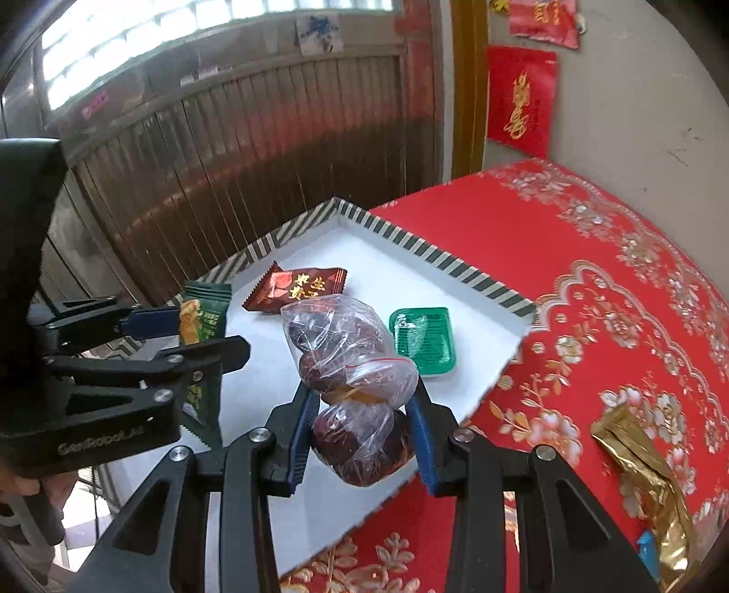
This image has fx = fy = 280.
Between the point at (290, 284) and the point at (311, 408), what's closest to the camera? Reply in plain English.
Should be the point at (311, 408).
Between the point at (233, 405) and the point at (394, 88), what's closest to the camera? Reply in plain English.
Should be the point at (233, 405).
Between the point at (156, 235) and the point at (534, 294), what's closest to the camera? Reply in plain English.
Should be the point at (534, 294).
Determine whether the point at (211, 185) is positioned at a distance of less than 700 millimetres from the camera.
Yes.
